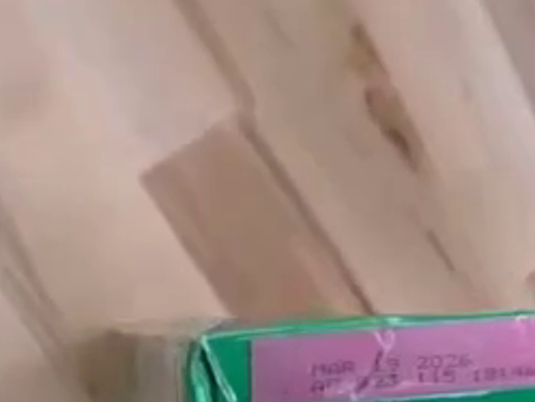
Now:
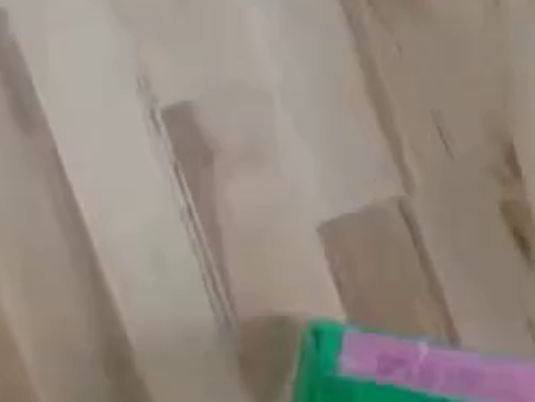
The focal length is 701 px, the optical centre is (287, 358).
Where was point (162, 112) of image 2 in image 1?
out of view
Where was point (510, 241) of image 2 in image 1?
[384, 141]
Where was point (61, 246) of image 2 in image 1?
out of view
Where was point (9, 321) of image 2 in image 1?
out of view
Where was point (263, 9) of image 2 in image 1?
out of view
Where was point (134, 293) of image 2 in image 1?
out of view
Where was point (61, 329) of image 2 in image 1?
out of view
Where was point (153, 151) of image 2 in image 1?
out of view
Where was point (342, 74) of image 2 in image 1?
out of view
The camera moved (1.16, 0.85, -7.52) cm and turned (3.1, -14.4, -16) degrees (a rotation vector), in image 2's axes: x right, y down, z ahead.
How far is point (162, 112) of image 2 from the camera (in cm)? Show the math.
In image 1: out of view, so can't triangulate
Depth by eye ≈ 27.9 cm
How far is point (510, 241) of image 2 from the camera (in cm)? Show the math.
In image 1: (384, 141)
Lens distortion: small
Without the rotation = (384, 141) rotated by (-3.1, 14.4, 16) degrees = (626, 229)
Disparity in x = 626 - 510 = 116 px
Pixels from centre = 626 - 287 = 339 px
Depth = (focal length · move right - pixels from centre · move ahead) / disparity = (701 · 1.16 - 339 · (-7.52)) / 116 = (813.16 - (-2549.28)) / 116 = 3362.44 / 116 = 29.0 cm
